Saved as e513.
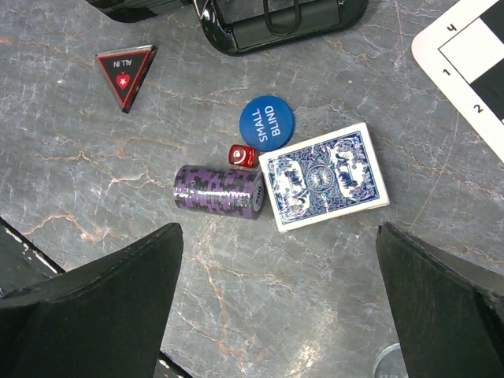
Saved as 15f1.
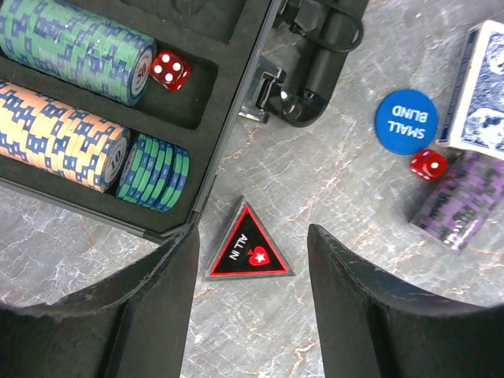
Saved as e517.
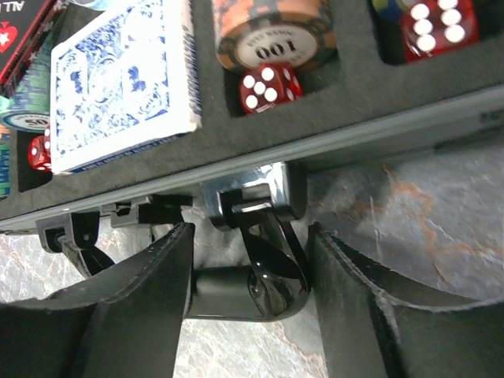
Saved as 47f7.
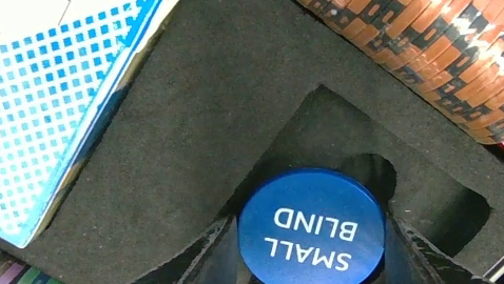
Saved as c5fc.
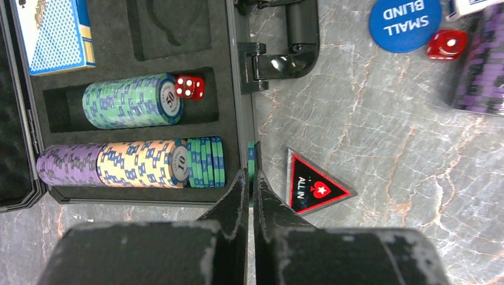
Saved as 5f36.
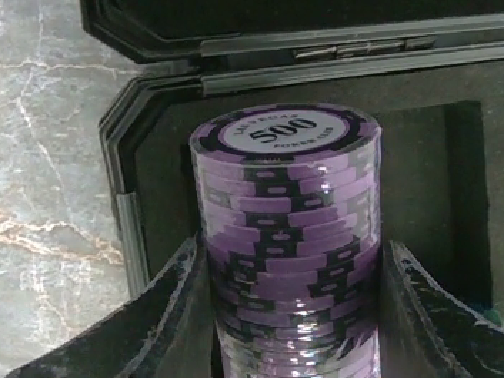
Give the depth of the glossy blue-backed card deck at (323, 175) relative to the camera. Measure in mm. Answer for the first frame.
~265 mm
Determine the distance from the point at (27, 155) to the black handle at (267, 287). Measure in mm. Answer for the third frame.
~168 mm
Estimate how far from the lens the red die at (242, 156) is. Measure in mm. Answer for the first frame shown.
~289 mm
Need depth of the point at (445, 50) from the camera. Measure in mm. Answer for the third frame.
~89 mm
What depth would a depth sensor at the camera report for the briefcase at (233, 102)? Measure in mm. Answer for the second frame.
~195 mm
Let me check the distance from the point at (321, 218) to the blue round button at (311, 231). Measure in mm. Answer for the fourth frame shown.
~6 mm
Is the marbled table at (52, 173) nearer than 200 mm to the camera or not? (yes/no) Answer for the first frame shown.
no
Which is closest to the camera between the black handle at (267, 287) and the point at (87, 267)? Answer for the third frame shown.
the black handle at (267, 287)
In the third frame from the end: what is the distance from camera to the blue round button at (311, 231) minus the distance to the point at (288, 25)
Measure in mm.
~26 mm
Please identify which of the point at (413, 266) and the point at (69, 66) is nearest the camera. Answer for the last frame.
the point at (413, 266)
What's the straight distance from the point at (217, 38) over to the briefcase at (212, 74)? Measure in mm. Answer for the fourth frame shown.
~9 mm
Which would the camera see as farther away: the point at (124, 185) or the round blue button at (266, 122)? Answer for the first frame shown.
the point at (124, 185)
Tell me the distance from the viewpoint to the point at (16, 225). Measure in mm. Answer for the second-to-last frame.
~349 mm
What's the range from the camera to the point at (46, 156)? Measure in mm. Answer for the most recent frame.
~201 mm
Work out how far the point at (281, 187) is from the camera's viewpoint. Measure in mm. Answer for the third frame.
~110 mm
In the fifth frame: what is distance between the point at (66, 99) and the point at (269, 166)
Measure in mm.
~213 mm
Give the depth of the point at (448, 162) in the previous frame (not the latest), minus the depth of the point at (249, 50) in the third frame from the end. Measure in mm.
80 mm
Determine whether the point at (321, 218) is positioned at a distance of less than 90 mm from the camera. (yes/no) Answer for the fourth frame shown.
no
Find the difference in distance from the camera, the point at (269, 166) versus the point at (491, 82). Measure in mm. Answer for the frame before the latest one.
~83 mm
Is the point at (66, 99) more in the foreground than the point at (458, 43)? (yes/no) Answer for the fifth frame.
no
